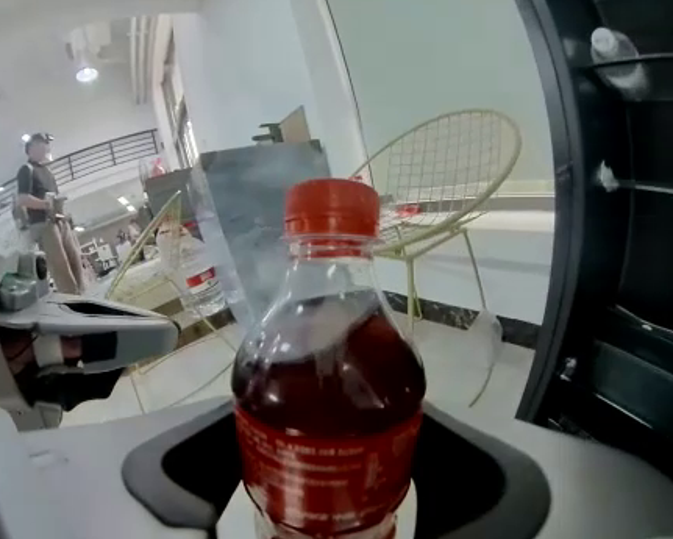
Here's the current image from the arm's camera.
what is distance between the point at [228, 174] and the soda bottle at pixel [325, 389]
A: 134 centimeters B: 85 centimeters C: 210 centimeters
B
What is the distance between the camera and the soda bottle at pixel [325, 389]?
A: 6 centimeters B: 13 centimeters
A
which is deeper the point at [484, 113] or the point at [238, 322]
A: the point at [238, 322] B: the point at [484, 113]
A
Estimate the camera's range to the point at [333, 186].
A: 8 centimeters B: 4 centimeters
A
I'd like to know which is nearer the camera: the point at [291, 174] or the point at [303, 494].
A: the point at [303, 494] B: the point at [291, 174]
A
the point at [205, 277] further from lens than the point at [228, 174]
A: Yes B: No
A
